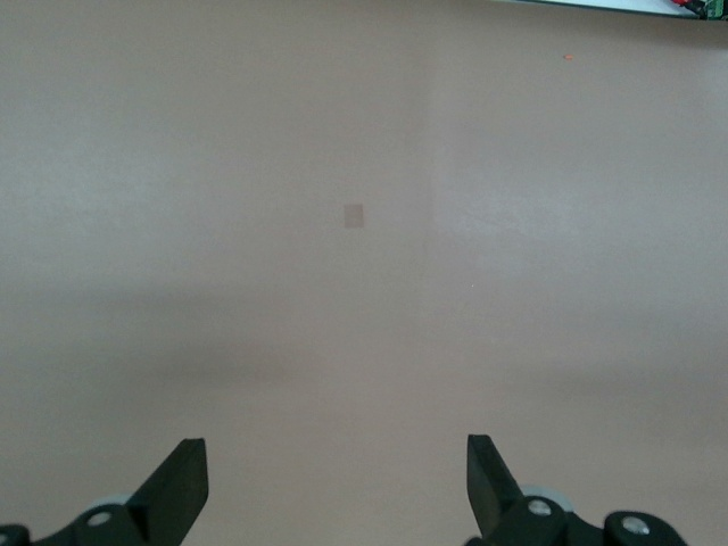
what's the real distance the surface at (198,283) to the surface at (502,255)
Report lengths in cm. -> about 39.6 cm
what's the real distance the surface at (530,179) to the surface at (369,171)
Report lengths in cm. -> about 21.2 cm
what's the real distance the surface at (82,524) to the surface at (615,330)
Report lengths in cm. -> about 63.9 cm
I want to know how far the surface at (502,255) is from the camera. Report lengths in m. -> about 0.580 m
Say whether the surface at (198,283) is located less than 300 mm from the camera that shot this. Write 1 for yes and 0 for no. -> 0
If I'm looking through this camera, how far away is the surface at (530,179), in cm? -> about 57.4 cm
